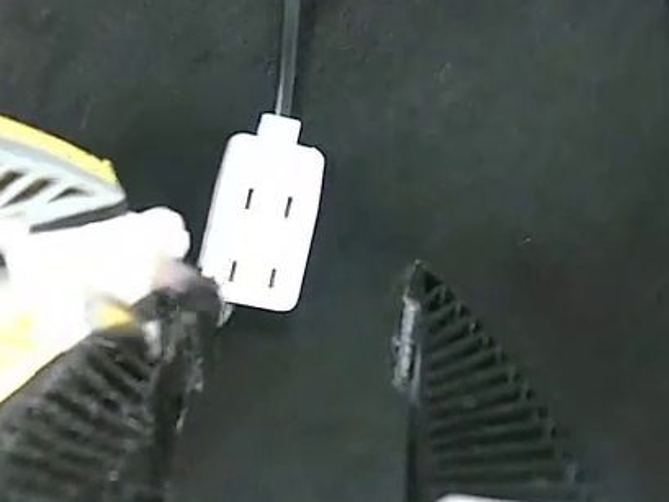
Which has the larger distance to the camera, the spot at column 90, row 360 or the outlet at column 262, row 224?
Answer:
the outlet at column 262, row 224
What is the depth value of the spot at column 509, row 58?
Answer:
about 23.6 centimeters
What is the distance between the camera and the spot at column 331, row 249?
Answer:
about 24.0 centimeters
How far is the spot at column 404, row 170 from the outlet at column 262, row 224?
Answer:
about 5.3 centimeters
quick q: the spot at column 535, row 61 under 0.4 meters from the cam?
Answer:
yep
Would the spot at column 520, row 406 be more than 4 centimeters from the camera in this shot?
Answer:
yep
